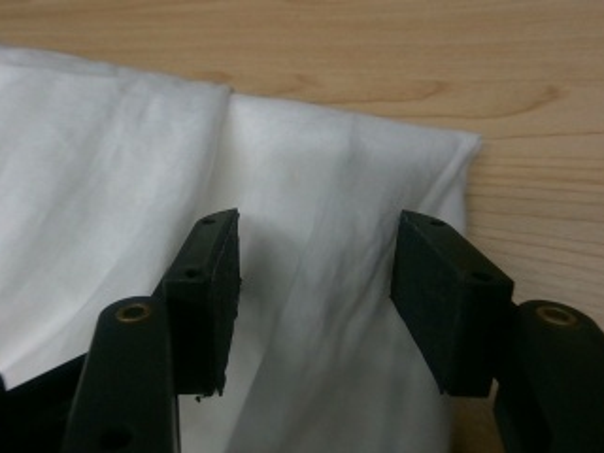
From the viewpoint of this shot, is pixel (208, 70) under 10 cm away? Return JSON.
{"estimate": false}

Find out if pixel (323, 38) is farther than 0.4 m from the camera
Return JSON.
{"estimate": false}

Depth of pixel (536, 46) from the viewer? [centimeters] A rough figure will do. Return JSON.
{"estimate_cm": 14}

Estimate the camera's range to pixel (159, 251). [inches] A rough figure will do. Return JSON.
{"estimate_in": 5}

